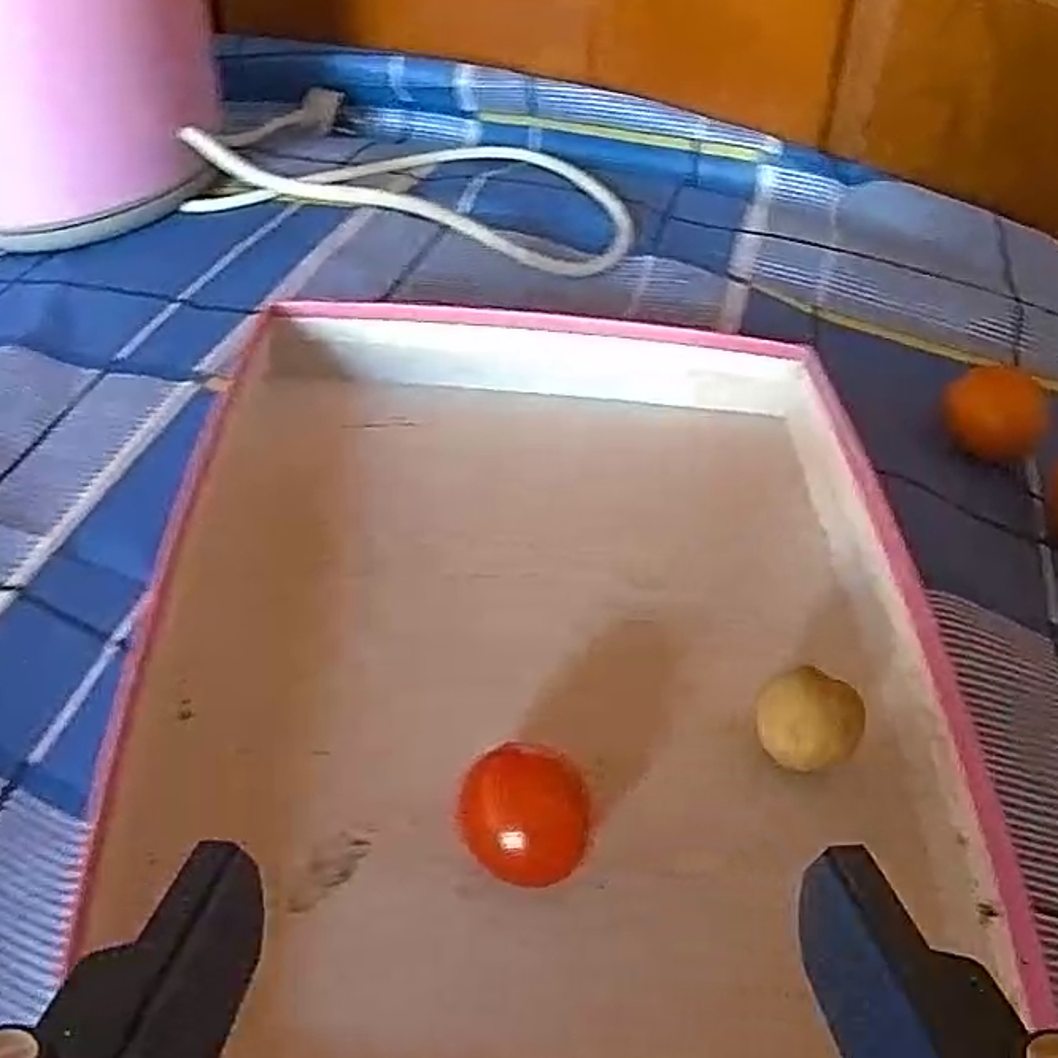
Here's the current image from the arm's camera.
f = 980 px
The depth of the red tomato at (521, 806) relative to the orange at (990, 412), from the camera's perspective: closer.
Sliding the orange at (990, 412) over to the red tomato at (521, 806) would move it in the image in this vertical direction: down.
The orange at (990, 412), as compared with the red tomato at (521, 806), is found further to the right in the image.
